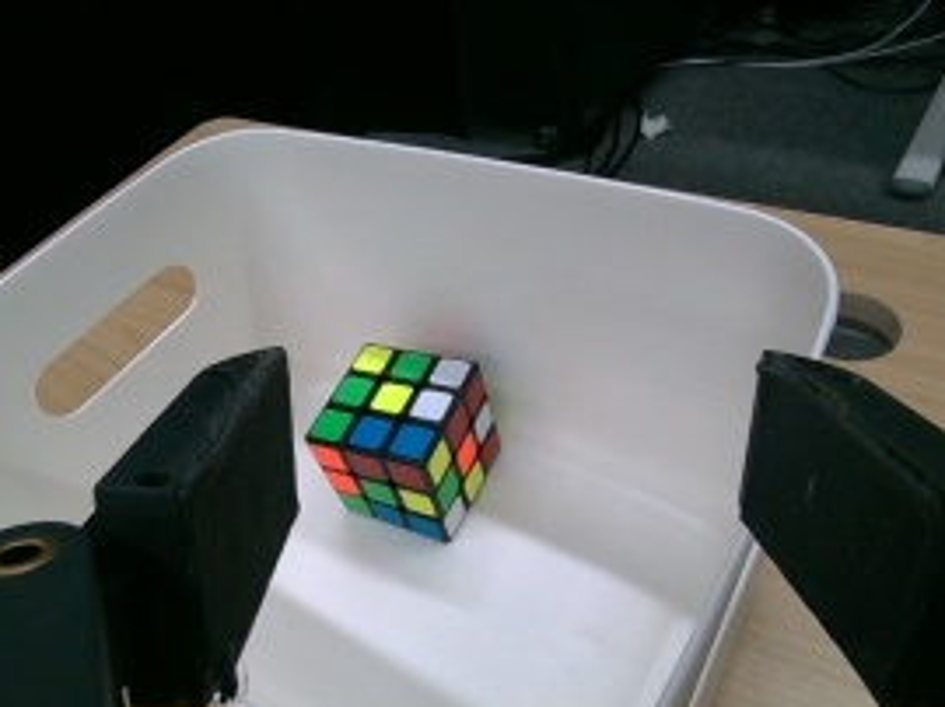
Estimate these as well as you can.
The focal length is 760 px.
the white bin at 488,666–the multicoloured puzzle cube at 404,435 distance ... 9.4 cm.
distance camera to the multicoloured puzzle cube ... 29.6 cm.
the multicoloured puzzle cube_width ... 7.9 cm.
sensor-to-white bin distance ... 29.0 cm.
